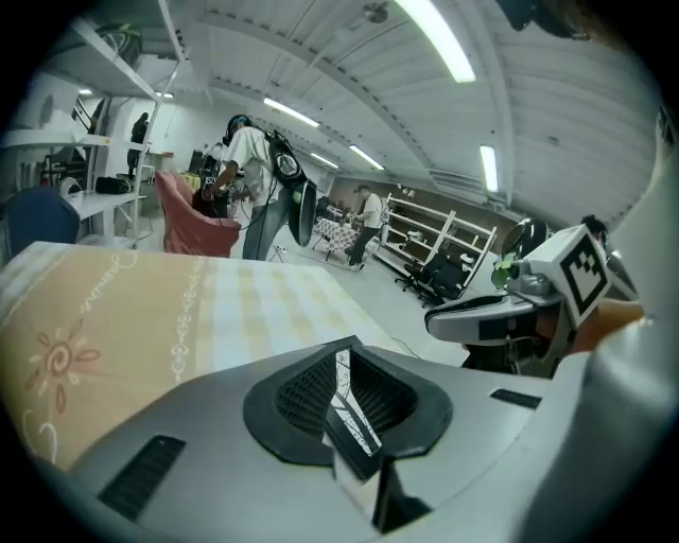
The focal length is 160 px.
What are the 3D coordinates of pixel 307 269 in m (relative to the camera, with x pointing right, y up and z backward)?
(-0.093, 0.000, -0.414)

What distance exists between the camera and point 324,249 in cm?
349.7

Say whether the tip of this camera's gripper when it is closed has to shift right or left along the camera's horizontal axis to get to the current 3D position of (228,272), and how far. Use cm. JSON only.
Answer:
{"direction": "left", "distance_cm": 22.6}

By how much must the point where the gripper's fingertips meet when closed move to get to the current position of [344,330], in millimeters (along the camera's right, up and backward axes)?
(-5, -51, -156)

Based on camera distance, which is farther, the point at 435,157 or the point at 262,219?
the point at 435,157

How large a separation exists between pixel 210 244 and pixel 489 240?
4.308 meters

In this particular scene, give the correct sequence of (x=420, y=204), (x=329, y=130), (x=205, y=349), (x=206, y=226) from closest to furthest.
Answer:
(x=205, y=349) < (x=206, y=226) < (x=329, y=130) < (x=420, y=204)

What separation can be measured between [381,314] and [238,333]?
2099mm

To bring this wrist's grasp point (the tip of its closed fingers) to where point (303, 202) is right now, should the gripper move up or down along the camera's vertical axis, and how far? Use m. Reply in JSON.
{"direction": "up", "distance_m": 0.489}

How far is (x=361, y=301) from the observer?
219.5 centimetres

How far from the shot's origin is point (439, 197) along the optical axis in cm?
381.2

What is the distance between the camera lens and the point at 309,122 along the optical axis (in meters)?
2.650

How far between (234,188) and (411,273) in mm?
3439

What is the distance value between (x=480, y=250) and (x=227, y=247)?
4093mm

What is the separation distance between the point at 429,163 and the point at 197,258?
14.712 ft

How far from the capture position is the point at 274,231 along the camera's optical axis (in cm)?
100.4

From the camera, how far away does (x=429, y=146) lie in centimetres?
257.4

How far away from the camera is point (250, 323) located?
19.6 cm

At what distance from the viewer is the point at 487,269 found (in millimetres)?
2599

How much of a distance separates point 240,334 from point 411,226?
15.327 feet

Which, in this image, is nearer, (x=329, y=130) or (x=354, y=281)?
(x=354, y=281)

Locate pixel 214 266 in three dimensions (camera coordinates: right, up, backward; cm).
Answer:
(-24.7, 0.6, -26.2)

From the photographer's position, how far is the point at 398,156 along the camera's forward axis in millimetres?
3544

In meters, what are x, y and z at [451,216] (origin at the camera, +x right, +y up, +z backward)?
(2.533, 1.236, -3.221)

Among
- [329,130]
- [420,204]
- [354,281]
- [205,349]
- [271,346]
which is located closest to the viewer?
[205,349]

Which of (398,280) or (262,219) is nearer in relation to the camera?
(262,219)

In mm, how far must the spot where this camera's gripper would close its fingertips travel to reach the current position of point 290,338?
131
